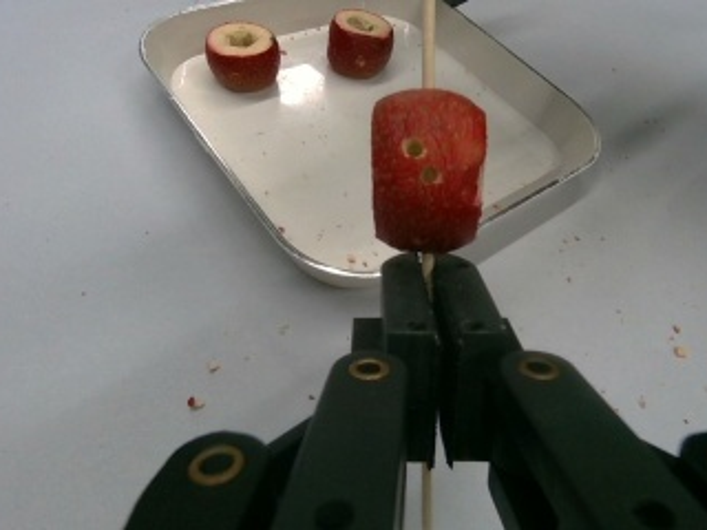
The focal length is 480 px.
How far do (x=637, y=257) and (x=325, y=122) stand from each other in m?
0.137

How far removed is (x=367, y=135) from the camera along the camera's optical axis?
197mm

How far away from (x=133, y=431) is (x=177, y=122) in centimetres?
11.9

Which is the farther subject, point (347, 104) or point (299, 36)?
point (299, 36)

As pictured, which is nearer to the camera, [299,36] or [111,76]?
[111,76]

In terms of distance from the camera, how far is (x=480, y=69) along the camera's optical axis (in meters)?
0.233

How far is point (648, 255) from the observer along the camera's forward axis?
0.187 meters

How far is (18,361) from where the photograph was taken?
130 mm

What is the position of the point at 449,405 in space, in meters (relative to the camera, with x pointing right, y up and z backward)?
(0.015, -0.022, -0.075)

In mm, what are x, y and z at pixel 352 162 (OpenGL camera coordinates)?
(0, 40, -187)

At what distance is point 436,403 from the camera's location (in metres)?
0.078

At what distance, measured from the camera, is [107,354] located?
0.135m

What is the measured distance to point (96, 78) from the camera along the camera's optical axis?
0.198 m

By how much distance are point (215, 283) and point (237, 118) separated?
0.248 ft

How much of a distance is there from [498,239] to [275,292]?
0.282 ft

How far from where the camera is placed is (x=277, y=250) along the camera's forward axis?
0.163m

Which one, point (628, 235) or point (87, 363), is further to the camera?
point (628, 235)
